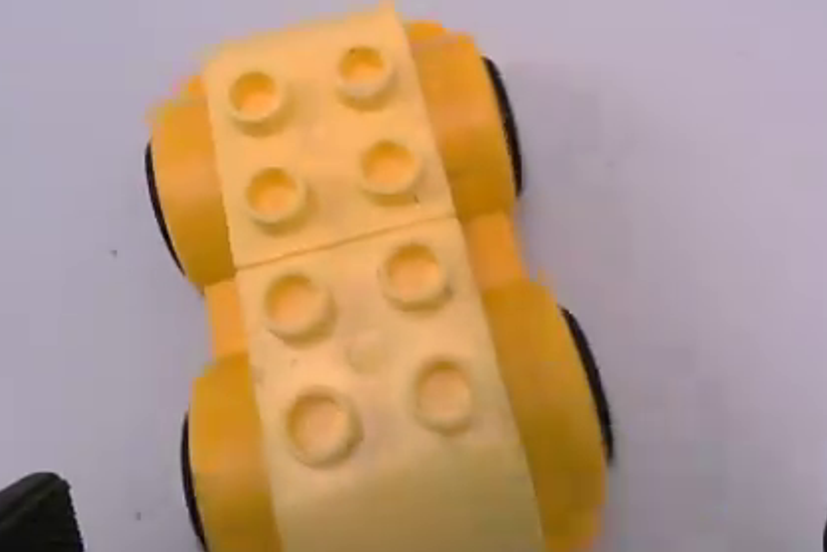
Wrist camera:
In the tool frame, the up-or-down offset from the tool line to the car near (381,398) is 1.1 centimetres up.
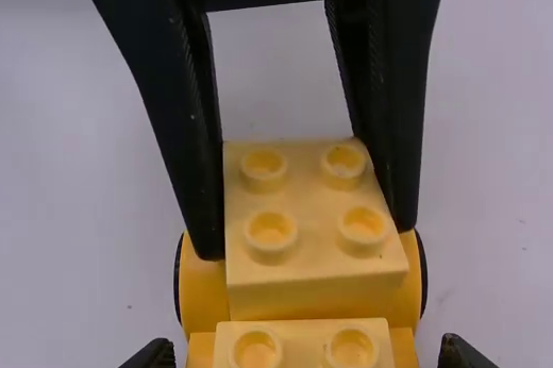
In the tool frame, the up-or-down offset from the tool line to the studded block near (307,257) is 3.0 centimetres up.
